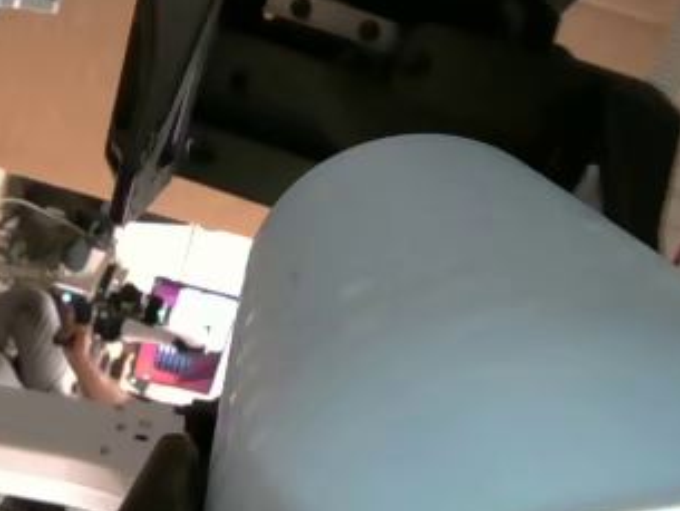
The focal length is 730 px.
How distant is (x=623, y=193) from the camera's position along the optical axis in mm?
170

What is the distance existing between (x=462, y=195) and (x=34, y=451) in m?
0.373

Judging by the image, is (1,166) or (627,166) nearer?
(627,166)

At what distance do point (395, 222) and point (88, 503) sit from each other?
1.237ft

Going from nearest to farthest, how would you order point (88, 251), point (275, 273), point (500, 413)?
point (500, 413)
point (275, 273)
point (88, 251)

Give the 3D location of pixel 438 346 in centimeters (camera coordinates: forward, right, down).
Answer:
(6.6, 0.8, 0.8)

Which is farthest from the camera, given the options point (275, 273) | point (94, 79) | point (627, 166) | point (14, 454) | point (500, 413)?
point (94, 79)

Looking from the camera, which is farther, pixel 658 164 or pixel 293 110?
pixel 293 110

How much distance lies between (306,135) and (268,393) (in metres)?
0.138

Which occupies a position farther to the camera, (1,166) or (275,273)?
(1,166)

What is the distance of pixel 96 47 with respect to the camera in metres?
0.835

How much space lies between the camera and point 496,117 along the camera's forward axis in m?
0.197

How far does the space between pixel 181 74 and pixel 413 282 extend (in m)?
0.090

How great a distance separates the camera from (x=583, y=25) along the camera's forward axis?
84.2cm

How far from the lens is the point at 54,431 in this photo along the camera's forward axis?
16.02 inches

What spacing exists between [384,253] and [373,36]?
0.130 metres

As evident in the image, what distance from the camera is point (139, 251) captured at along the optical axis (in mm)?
3418

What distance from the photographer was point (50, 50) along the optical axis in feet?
2.742

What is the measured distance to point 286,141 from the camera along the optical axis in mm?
203

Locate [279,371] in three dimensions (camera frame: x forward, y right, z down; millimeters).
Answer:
(75, -6, 12)

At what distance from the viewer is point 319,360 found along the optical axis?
0.071 meters

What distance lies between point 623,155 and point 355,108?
67mm

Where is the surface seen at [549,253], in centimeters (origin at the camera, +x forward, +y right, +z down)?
(8.0, 2.1, 0.0)
